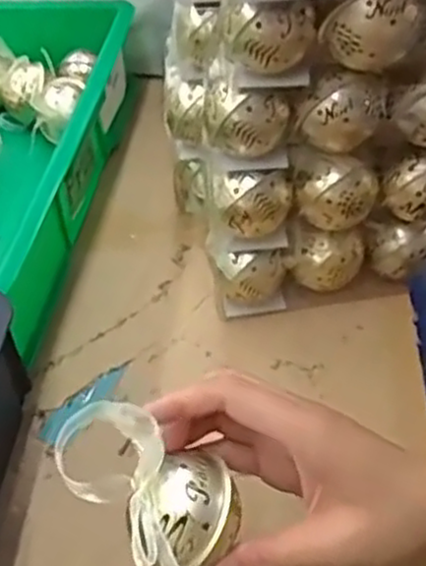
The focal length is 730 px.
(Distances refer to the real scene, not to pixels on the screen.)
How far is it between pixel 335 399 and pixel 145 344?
0.139 m

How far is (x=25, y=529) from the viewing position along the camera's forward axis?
1.442 ft

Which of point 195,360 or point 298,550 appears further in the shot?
point 195,360

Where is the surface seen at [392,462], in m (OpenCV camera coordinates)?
(0.085, 0.086, 0.351)

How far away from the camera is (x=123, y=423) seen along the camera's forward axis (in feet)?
1.139

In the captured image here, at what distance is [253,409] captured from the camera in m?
0.341

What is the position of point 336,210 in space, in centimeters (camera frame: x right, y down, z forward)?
(8.0, -4.6, 47.5)

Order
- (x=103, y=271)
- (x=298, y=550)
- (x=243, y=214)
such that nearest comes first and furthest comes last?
(x=298, y=550)
(x=243, y=214)
(x=103, y=271)

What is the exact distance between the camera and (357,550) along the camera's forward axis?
1.098ft

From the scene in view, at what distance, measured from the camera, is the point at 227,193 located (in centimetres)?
47.1

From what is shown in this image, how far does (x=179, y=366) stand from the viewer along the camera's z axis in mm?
512

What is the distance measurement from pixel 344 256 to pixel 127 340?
0.165 metres

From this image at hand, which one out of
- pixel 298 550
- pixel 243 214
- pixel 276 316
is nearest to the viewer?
pixel 298 550

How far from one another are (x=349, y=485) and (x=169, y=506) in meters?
0.083

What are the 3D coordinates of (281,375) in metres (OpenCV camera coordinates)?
(0.047, 0.063, 0.501)

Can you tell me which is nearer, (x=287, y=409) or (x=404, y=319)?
(x=287, y=409)

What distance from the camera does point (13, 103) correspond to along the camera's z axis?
2.321ft

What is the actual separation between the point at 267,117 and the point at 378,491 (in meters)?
0.227

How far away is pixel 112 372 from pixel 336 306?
0.550 feet

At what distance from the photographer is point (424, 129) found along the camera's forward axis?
445 millimetres

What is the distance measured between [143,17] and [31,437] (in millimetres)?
437

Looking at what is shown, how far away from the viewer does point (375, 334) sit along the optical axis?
1.672 feet

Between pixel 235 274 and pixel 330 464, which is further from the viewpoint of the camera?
pixel 235 274
